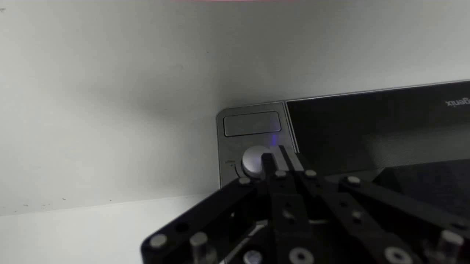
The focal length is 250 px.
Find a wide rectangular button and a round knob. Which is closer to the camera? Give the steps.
Wide rectangular button: pixel (252, 124), depth: about 26.6 cm
Round knob: pixel (252, 159), depth: about 23.0 cm
Compare the depths: 23.0 < 26.6
Closer: round knob
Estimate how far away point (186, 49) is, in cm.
22.6
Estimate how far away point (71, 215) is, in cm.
54.1
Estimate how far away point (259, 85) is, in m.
0.271
